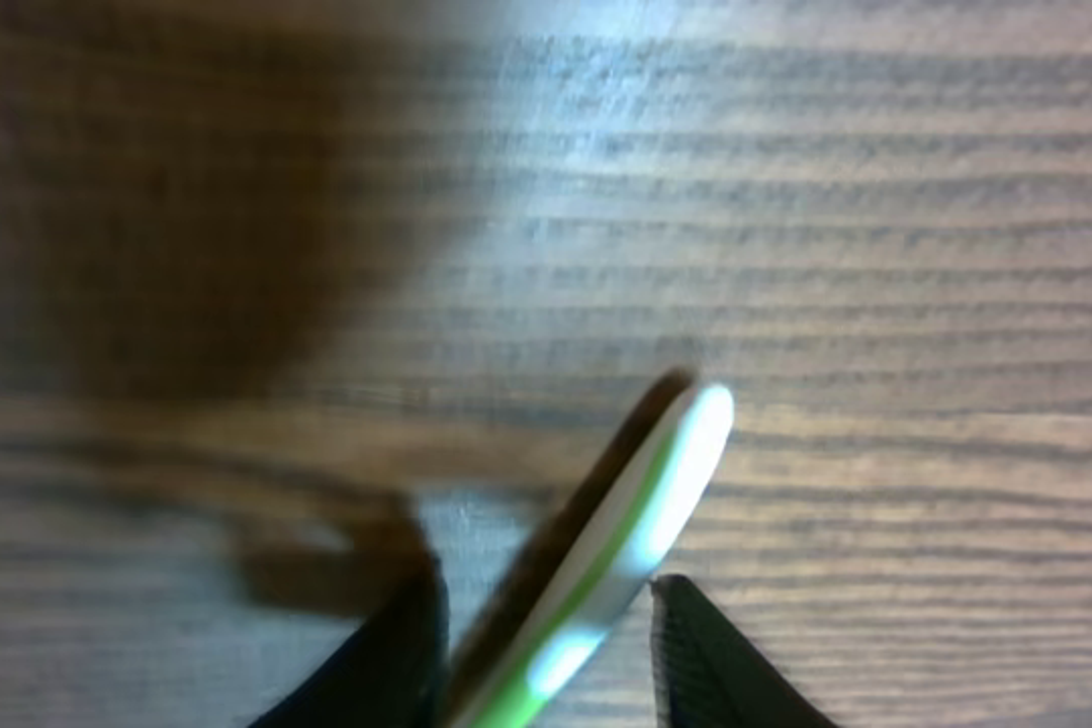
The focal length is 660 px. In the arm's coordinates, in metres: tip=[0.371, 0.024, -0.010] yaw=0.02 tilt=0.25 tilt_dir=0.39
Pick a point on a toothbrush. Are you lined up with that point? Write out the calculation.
Toothbrush: pixel (621, 547)
Going straight down, the gripper lands at: (542, 591)
Gap right in the image ≈ 0.010 m
Gap up in the image ≈ 0.009 m
Image right, in the arm's axes = (cos(yaw), sin(yaw)) = (cos(0.02), sin(0.02)) = (1.000, 0.020)
Image up, in the arm's axes = (-sin(yaw), cos(yaw)) = (-0.020, 1.000)
Move = gap right * image right + gap up * image up = 0.010 * (1.000, 0.020) + 0.009 * (-0.020, 1.000) = (0.010, 0.009) m
New position = tip + move = (0.371, 0.024) + (0.010, 0.009) = (0.381, 0.033) m
Length of the move = sqrt(0.010^2 + 0.009^2) = 0.013 m
Lined up (within 0.02 m)? 0.013 < 0.02, so yes
